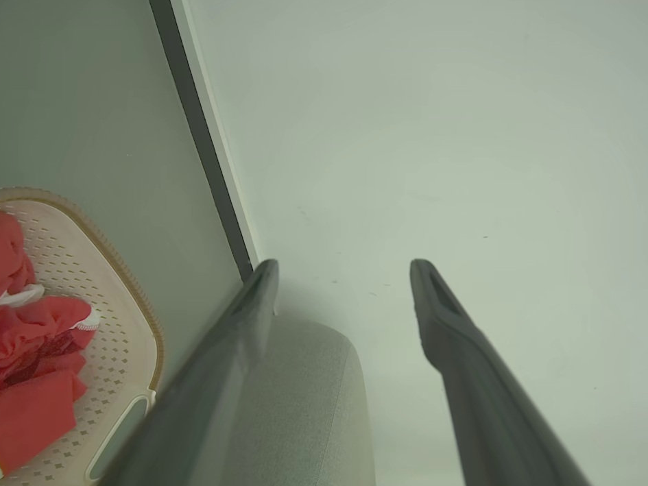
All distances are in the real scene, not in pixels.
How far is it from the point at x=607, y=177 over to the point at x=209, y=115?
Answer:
72.5 centimetres.
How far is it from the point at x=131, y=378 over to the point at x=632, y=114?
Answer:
83.2 centimetres.
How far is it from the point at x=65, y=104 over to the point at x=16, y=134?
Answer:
8.9 centimetres.
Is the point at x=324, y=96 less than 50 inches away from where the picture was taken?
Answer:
Yes.
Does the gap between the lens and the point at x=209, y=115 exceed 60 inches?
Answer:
No.
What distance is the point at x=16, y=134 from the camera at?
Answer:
41.4 centimetres.
